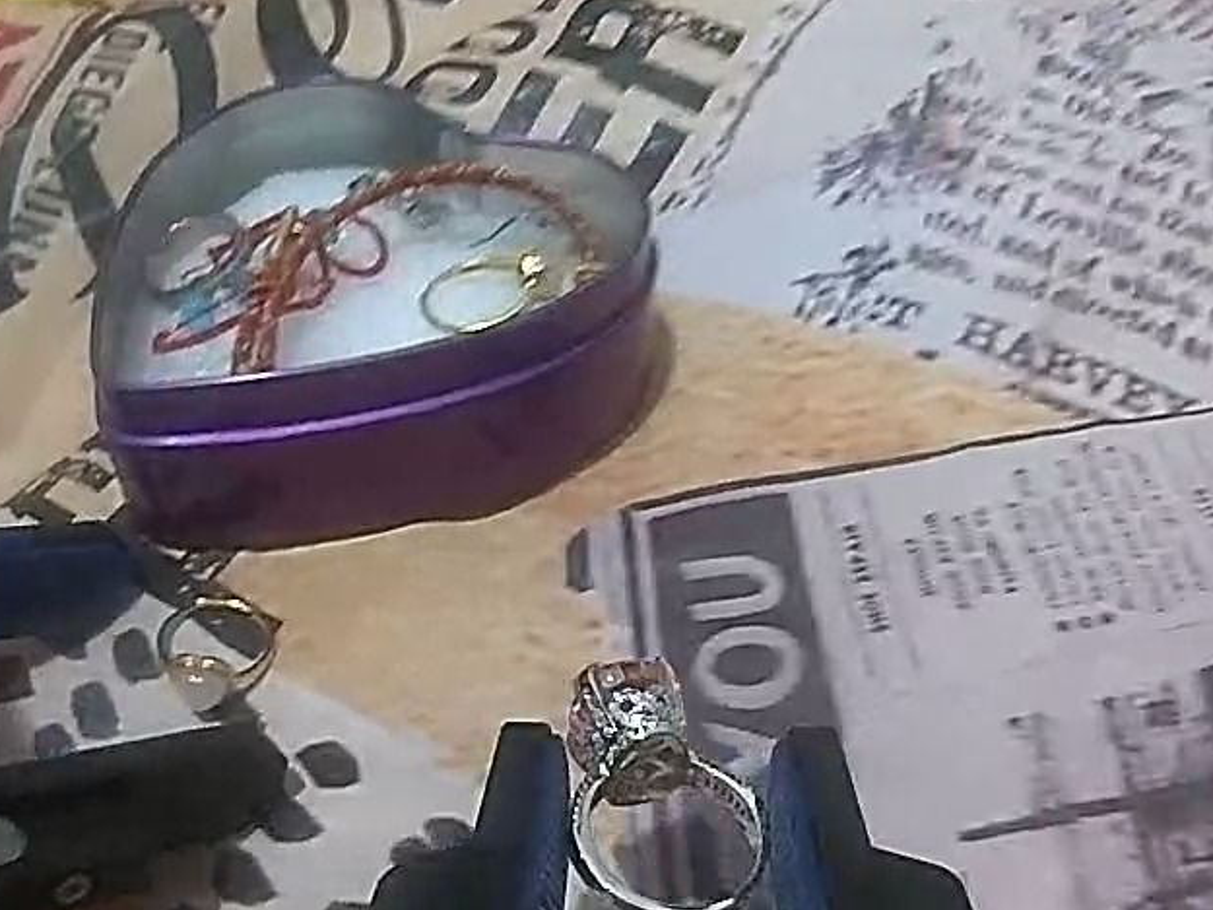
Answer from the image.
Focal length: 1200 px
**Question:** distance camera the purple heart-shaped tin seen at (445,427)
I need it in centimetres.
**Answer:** 18.6 cm

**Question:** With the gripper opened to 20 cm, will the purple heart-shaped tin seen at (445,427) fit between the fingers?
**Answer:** yep

